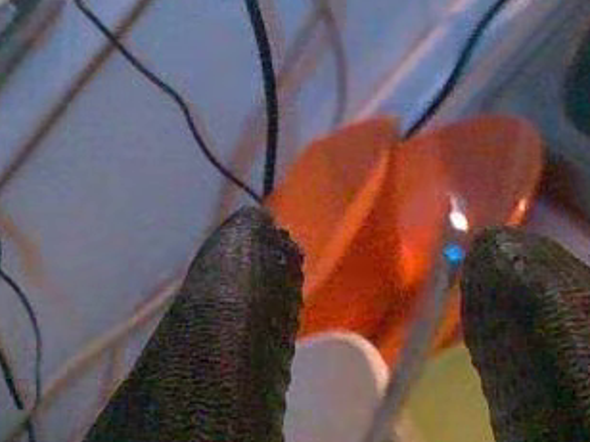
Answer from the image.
The scene depth at the surface at (x=58, y=201) is 543 mm.
Seen from the camera, of the surface at (x=564, y=163) and the surface at (x=353, y=67) the further one is the surface at (x=353, y=67).
The distance between the lens and the surface at (x=537, y=356) is 75 mm.
Of the surface at (x=196, y=125) and the surface at (x=531, y=280), the lower depth value goes to the surface at (x=531, y=280).
